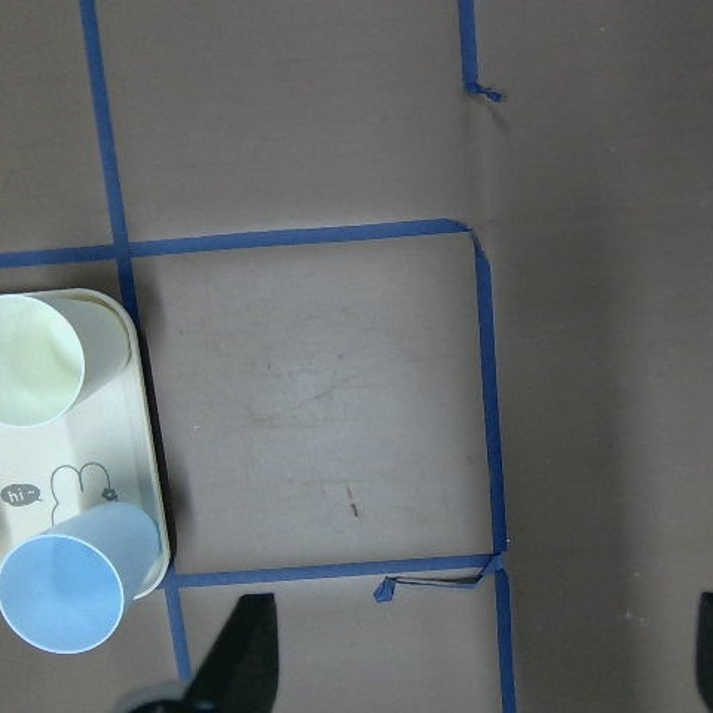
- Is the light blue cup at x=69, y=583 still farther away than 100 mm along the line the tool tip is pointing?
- Yes
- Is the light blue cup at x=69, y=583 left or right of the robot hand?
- The light blue cup at x=69, y=583? left.
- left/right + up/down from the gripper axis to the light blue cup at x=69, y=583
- Go 265 mm to the left and 127 mm down.
